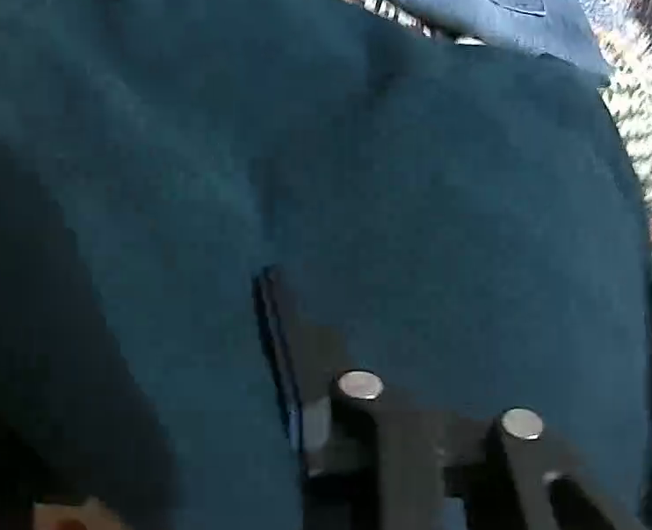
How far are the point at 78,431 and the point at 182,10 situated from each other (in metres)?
0.114

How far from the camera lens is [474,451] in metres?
0.080

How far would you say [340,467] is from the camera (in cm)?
7.6

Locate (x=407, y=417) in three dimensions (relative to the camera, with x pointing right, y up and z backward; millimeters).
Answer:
(13, -23, -78)

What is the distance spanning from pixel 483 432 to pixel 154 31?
12.3 centimetres

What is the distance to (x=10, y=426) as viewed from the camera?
2.77 inches

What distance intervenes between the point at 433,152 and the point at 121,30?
0.101 m

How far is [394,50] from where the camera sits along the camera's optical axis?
17.6cm

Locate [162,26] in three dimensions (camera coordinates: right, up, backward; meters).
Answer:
(-0.043, 0.064, -0.130)

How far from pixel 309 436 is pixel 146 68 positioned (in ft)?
0.330

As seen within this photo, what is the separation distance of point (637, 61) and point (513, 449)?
0.557 meters

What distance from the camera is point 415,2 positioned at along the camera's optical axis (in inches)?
11.39

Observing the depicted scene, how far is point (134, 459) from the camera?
7.3 cm

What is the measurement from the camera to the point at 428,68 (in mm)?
182

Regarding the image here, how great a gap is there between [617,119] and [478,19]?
18.1cm

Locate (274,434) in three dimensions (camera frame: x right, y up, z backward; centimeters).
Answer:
(-0.7, -2.7, -8.2)

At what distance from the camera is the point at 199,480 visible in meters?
0.074

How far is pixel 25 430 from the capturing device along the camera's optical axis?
0.072 metres
